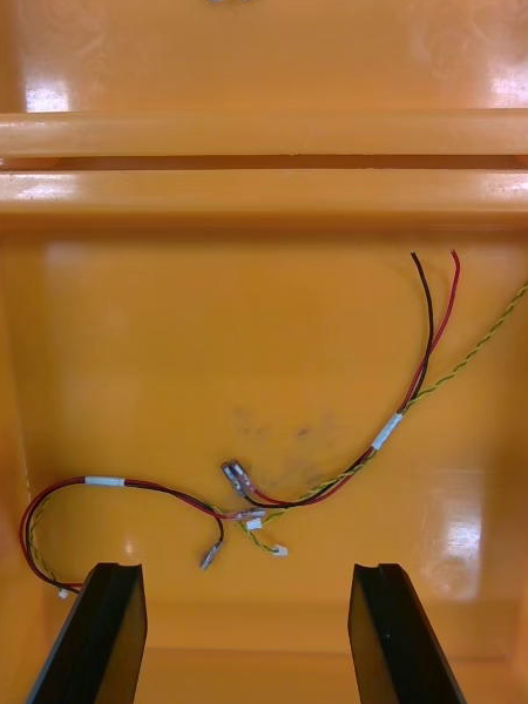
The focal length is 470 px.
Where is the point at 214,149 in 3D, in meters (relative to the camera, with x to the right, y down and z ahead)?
(-0.018, -0.072, 0.164)

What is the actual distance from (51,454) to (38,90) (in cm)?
19.0

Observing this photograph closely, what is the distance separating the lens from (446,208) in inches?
6.67

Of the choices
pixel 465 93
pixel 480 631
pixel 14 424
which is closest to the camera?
pixel 465 93

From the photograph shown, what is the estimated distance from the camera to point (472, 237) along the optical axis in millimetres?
234

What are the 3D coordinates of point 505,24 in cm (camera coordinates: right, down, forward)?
(10.9, -14.8, 21.1)

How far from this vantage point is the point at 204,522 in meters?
0.27

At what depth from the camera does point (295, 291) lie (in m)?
0.24

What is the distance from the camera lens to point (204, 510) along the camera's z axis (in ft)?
0.88

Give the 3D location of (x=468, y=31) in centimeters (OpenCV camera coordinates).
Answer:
(9.3, -14.6, 21.1)

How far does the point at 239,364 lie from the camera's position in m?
0.25

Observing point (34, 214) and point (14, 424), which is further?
point (14, 424)

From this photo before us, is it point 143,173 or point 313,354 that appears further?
point 313,354

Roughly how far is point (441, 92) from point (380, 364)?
0.13 metres

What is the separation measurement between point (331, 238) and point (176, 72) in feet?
0.35

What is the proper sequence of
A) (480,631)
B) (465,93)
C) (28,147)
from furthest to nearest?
1. (480,631)
2. (465,93)
3. (28,147)

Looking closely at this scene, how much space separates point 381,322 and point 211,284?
0.09 metres

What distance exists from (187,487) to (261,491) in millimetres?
43

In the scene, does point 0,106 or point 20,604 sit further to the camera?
point 20,604

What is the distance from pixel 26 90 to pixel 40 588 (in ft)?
0.92

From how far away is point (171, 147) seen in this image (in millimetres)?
164

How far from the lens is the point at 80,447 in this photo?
0.26 meters

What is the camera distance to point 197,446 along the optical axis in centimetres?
26.0
